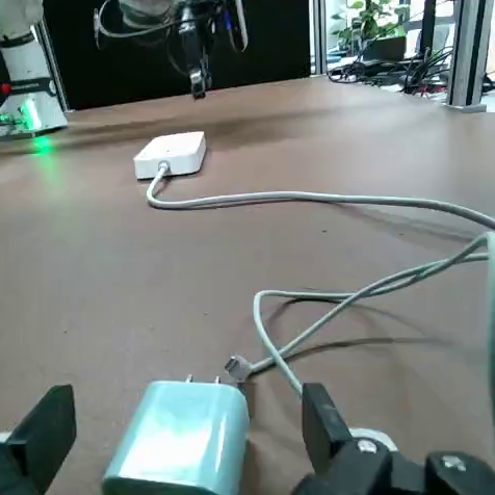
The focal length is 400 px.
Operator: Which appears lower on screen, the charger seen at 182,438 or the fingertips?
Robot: the charger seen at 182,438
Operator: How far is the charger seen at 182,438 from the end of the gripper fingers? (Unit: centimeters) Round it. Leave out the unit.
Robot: 2
